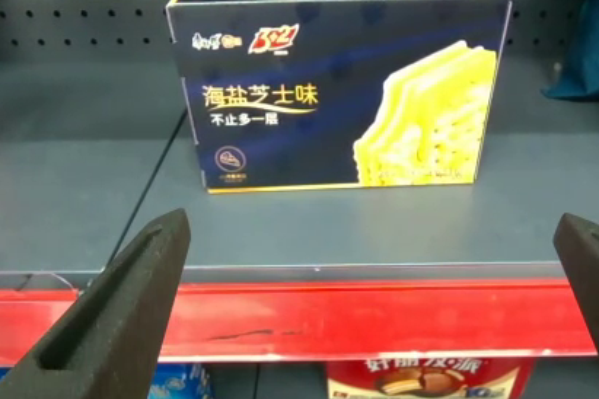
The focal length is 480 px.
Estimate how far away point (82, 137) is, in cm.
36.7
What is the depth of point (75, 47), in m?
0.494
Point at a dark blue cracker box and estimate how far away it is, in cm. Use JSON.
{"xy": [337, 88], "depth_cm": 28.3}
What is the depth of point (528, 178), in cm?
32.0
